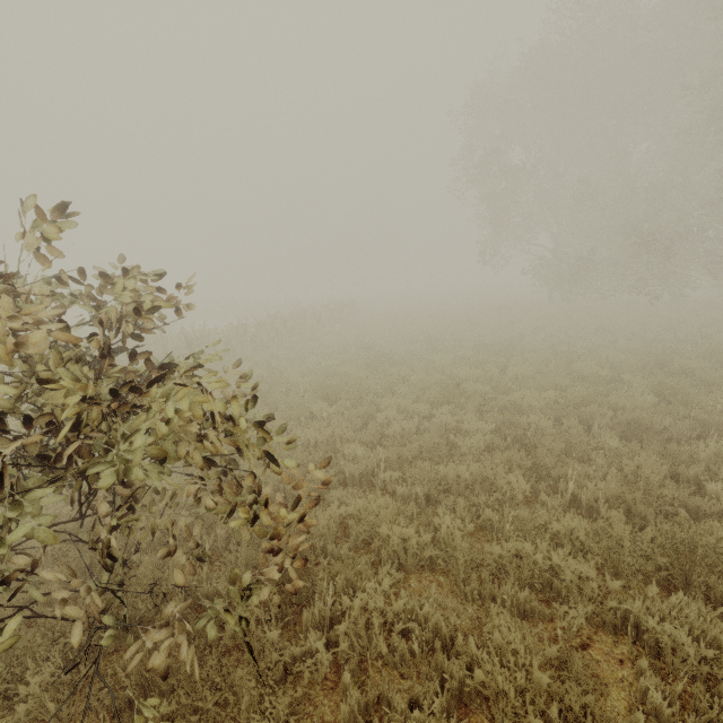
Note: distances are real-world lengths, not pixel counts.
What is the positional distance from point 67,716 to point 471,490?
4.79 m

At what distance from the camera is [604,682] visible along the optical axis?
3.01 metres

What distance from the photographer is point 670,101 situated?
1802 centimetres

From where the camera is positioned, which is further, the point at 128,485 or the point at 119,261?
the point at 119,261

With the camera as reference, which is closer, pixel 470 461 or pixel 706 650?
pixel 706 650

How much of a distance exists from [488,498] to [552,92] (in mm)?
25856

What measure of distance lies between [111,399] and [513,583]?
14.2 feet

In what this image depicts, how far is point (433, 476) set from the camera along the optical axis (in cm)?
541

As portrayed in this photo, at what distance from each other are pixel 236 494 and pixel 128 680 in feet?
5.39

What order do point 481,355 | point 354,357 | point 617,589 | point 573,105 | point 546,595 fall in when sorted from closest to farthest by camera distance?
point 617,589 < point 546,595 < point 481,355 < point 354,357 < point 573,105

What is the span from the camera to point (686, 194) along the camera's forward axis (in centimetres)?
1845

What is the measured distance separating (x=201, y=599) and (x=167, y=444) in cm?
216

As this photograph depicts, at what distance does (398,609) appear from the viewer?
3.28 meters

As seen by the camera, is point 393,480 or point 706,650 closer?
point 706,650

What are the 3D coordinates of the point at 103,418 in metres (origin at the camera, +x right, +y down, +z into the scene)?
(-1.95, 0.43, 2.73)

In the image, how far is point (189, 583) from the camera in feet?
12.7

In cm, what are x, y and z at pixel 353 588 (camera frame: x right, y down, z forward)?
(-9, 240, 384)

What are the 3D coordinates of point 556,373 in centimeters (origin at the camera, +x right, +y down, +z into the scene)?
(545, 33, 1012)

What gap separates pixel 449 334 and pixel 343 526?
40.4ft

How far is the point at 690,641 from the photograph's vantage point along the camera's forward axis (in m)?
2.88

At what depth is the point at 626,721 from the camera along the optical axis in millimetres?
2545

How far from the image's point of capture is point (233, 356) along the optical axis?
14914mm

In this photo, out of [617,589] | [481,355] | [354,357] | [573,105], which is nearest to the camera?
[617,589]
